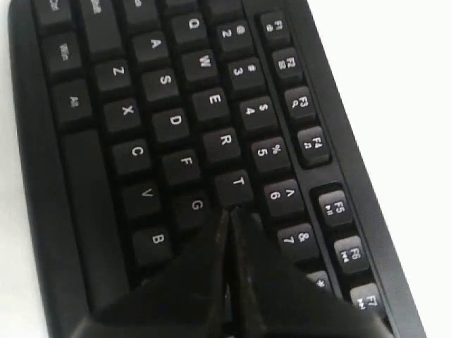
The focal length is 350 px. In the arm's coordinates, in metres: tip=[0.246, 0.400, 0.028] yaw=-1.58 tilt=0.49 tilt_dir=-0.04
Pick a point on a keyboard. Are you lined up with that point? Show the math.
Keyboard: at (165, 112)
Spot straight below the gripper: (226, 244)
Offset right in the picture ≈ -0.028 m
Offset up in the picture ≈ 0.056 m
Picture right, in the arm's axes = (cos(yaw), sin(yaw)) = (cos(-1.58), sin(-1.58)) = (-0.009, -1.000)
Picture up, in the arm's axes = (-sin(yaw), cos(yaw)) = (1.000, -0.009)
Move = offset right · picture right + offset up · picture up = -0.028 · (-0.009, -1.000) + 0.056 · (1.000, -0.009) = (0.056, 0.027) m
New position = tip + move = (0.246, 0.400) + (0.056, 0.027) = (0.302, 0.427) m
Length of the move = √(0.056² + 0.027²) = 0.062 m
Lined up (within 0.02 m)? 0.062 ≥ 0.02, so no
